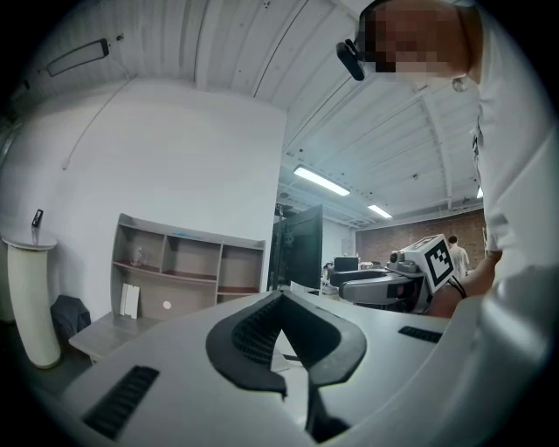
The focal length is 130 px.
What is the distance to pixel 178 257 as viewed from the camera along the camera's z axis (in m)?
0.69

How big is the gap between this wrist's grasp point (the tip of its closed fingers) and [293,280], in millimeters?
1264

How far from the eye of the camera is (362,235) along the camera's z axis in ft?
16.31

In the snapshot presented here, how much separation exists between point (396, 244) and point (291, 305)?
18.019 feet

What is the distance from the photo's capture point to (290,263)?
52.99 inches

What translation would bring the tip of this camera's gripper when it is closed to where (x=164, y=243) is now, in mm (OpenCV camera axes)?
(-621, 51, 454)

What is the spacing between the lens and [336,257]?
108.74 inches

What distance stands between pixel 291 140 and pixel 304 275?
189.1cm

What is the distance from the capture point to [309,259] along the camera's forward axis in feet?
3.66

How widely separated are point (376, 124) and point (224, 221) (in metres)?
2.12

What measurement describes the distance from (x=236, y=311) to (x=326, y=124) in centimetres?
206.2

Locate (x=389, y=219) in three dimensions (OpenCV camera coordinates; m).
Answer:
(4.074, -0.151, 4.090)

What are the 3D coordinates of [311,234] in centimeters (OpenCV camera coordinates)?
(28.0, 9.7, 115.1)

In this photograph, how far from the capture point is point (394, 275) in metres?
0.16

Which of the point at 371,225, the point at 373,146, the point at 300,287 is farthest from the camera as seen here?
the point at 371,225

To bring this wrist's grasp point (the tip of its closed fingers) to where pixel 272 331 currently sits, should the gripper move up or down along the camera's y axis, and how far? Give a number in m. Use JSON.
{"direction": "down", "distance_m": 0.034}

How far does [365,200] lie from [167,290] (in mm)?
4070

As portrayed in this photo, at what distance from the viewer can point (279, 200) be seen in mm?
3625

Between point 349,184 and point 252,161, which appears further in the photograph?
point 349,184

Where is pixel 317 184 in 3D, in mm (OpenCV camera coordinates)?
(873, -911, 2932)

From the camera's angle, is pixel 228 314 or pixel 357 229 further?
pixel 357 229

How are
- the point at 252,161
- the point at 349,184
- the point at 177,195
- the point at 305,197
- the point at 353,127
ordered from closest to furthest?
the point at 177,195 → the point at 252,161 → the point at 353,127 → the point at 349,184 → the point at 305,197

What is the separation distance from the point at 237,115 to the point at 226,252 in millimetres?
1262

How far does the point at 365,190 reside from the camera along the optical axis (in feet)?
9.51

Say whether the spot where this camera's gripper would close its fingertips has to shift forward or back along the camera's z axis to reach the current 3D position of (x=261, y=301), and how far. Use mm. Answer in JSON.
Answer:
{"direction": "back", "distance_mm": 18}

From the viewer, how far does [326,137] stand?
1.67 metres

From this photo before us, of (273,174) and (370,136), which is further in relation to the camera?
(370,136)
